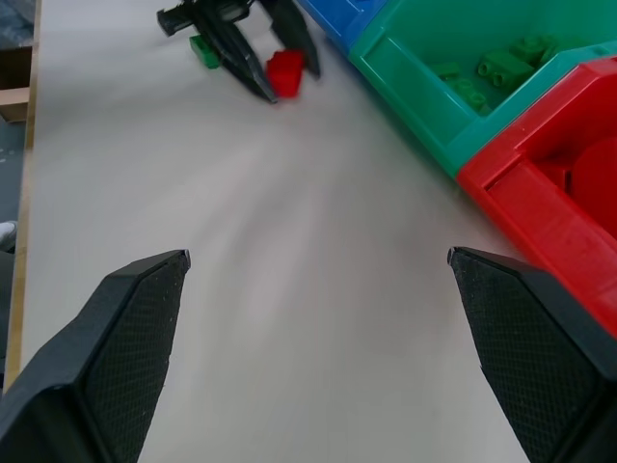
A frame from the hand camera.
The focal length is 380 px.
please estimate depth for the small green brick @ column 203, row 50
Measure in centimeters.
27.8

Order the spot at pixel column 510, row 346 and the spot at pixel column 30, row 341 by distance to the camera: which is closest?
spot at pixel column 510, row 346

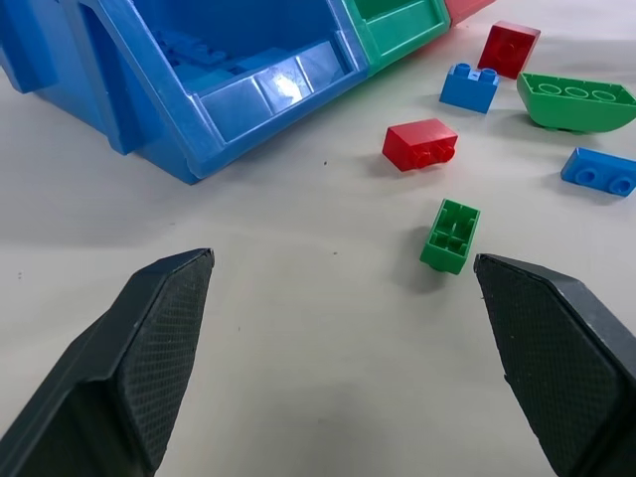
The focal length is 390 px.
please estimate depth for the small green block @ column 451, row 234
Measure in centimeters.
15.8

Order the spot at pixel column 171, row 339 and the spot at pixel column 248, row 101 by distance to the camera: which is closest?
spot at pixel column 171, row 339

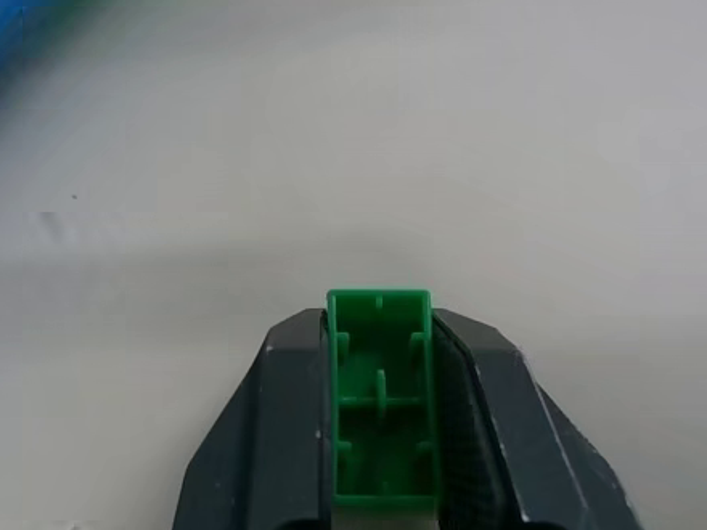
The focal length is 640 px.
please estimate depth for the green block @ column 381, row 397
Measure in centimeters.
8.8

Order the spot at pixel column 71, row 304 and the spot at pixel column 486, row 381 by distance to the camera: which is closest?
spot at pixel column 486, row 381

